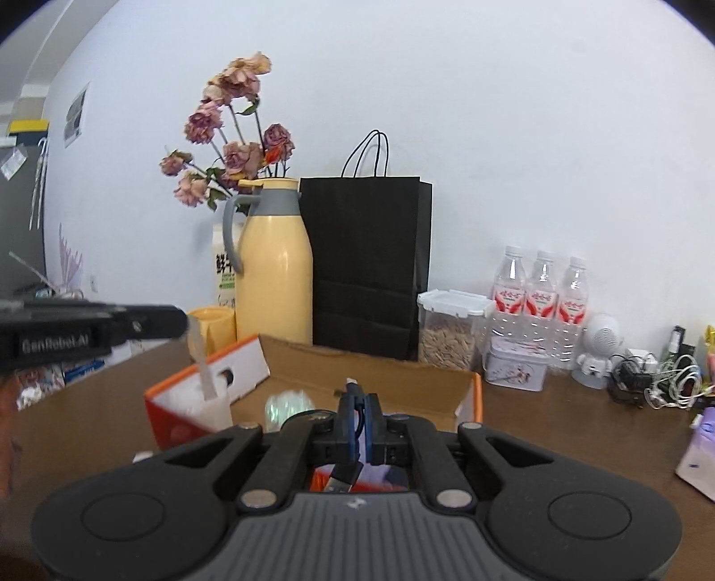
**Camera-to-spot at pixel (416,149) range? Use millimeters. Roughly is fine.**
598

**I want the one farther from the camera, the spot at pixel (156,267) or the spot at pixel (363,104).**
spot at pixel (156,267)

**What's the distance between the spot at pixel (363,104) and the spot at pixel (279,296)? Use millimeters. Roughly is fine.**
455

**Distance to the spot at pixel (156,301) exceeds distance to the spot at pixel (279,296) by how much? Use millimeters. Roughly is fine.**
537

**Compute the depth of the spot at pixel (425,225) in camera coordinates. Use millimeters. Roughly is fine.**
572

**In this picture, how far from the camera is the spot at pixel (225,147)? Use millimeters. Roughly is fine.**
521

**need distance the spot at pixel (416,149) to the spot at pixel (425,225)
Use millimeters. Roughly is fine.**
177

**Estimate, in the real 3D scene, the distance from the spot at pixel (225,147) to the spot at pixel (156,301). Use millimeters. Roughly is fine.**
778

